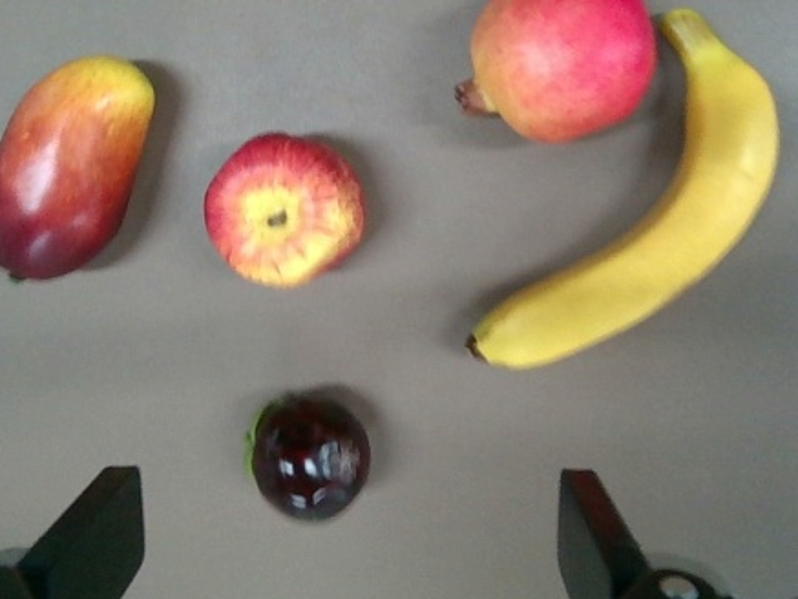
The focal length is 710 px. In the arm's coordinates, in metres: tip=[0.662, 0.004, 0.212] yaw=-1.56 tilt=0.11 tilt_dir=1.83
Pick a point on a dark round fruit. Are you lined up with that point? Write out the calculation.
Dark round fruit: at (309, 442)
Going straight down, the gripper lands at: (418, 311)
Error right in the picture: about -0.051 m
Error up in the picture: about -0.055 m
Picture right, in the arm's axes = (cos(yaw), sin(yaw)) = (cos(-1.56), sin(-1.56)) = (0.011, -1.000)
Picture up, in the arm's axes = (-sin(yaw), cos(yaw)) = (1.000, 0.011)
Move = error right * picture right + error up * picture up = -0.051 * (0.011, -1.000) + (-0.055) * (1.000, 0.011) = (-0.056, 0.050) m
Goal = tip + move = (0.662, 0.004) + (-0.056, 0.050) = (0.606, 0.054) m
Length of the move = sqrt((-0.056)^2 + 0.050^2) = 0.075 m
Lined up (within 0.02 m)? 0.075 >= 0.02, so no
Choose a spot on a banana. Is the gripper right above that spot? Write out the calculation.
Banana: at (598, 296)
Going straight down, the gripper lands at: (418, 311)
Error right in the picture: about 0.086 m
Error up in the picture: about 0.014 m
Picture right, in the arm's axes = (cos(yaw), sin(yaw)) = (cos(-1.56), sin(-1.56)) = (0.011, -1.000)
Picture up, in the arm's axes = (-sin(yaw), cos(yaw)) = (1.000, 0.011)
Move = error right * picture right + error up * picture up = 0.086 * (0.011, -1.000) + 0.014 * (1.000, 0.011) = (0.015, -0.086) m
Goal = tip + move = (0.662, 0.004) + (0.015, -0.086) = (0.677, -0.082) m
Length of the move = sqrt(0.015^2 + (-0.086)^2) = 0.087 m
Lined up (within 0.02 m)? 0.087 >= 0.02, so no
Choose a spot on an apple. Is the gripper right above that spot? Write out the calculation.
Apple: at (285, 199)
Going straight down, the gripper lands at: (418, 311)
Error right in the picture: about -0.052 m
Error up in the picture: about 0.063 m
Picture right, in the arm's axes = (cos(yaw), sin(yaw)) = (cos(-1.56), sin(-1.56)) = (0.011, -1.000)
Picture up, in the arm's axes = (-sin(yaw), cos(yaw)) = (1.000, 0.011)
Move = error right * picture right + error up * picture up = -0.052 * (0.011, -1.000) + 0.063 * (1.000, 0.011) = (0.062, 0.053) m
Goal = tip + move = (0.662, 0.004) + (0.062, 0.053) = (0.724, 0.057) m
Length of the move = sqrt(0.062^2 + 0.053^2) = 0.082 m
Lined up (within 0.02 m)? 0.082 >= 0.02, so no
